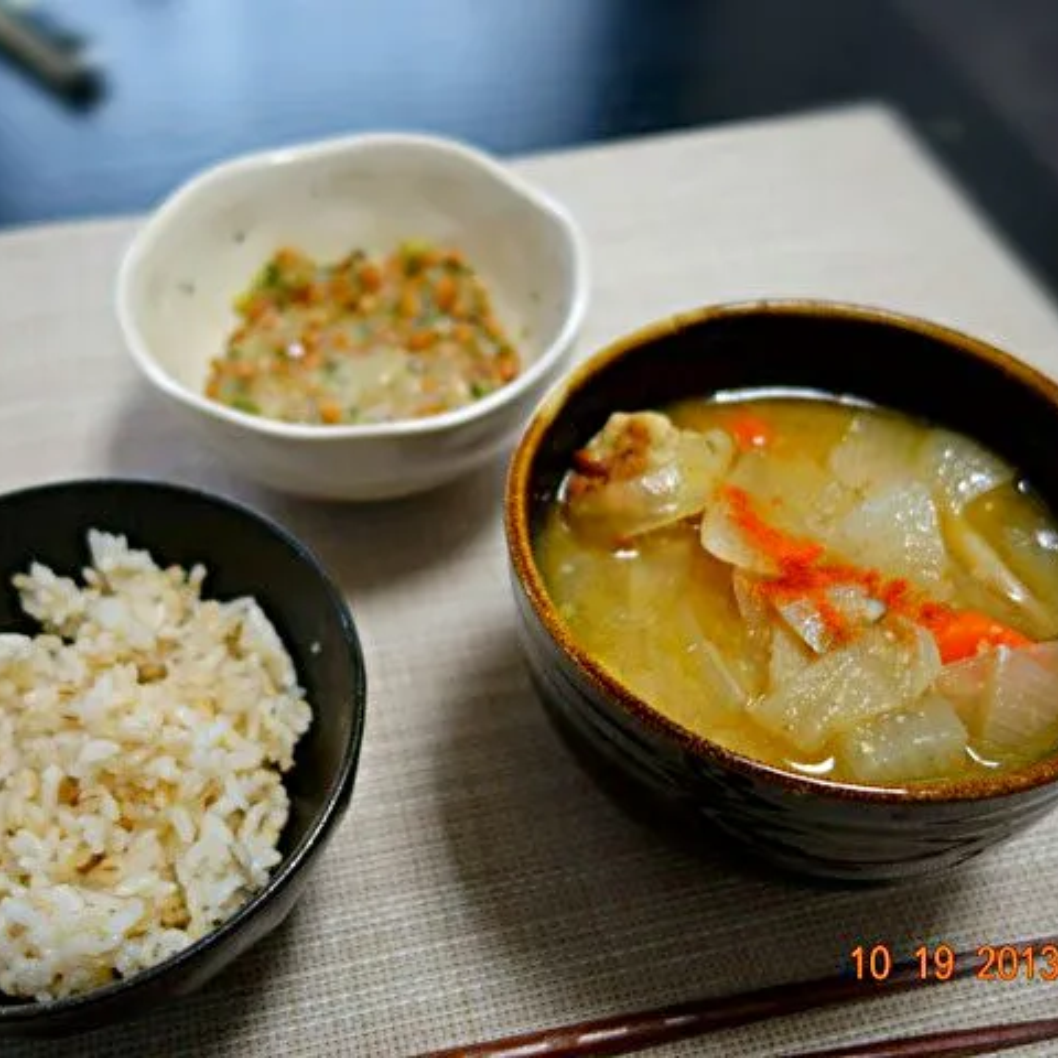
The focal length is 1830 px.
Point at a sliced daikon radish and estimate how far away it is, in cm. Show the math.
Location: (849, 686)
Edge pixels: (763, 726), (933, 646)
Size in the image = √((933 - 763)² + (726 - 646)²) = 188 px
Real size ≈ 3.7 cm
Depth = focal length × real size / size in the image = 1830 × 3.7 / 188 = 36.0 cm
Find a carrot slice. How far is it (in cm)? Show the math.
Location: (968, 633)
Edge pixels: (924, 624), (1030, 640)
Size in the image = √((1030 - 924)² + (640 - 624)²) = 107 px
Real size ≈ 2.2 cm
Depth = focal length × real size / size in the image = 1830 × 2.2 / 107 = 37.6 cm
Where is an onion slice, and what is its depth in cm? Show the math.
Location: (907, 743)
Edge pixels: (836, 761), (966, 730)
Size in the image = √((966 - 836)² + (761 - 730)²) = 134 px
Real size ≈ 2.6 cm
Depth = focal length × real size / size in the image = 1830 × 2.6 / 134 = 35.5 cm
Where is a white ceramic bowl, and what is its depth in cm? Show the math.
Location: (327, 228)
Edge pixels: (120, 307), (587, 285)
Size in the image = √((587 - 120)² + (307 - 285)²) = 468 px
Real size ≈ 12.6 cm
Depth = focal length × real size / size in the image = 1830 × 12.6 / 468 = 49.3 cm
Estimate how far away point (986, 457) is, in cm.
40.9
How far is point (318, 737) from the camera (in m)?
0.384
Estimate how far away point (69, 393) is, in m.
0.506
